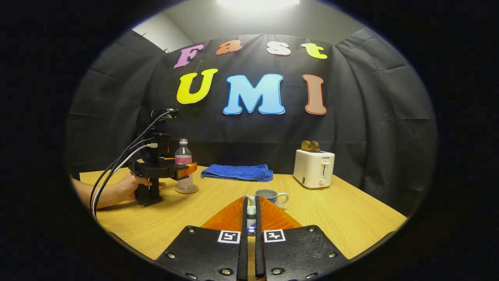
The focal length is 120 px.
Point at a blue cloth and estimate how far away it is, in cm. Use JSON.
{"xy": [236, 171], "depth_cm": 62.0}
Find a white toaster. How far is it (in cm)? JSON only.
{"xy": [314, 168], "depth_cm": 43.3}
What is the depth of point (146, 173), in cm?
20.0
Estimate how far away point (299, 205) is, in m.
0.319
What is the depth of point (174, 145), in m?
0.731
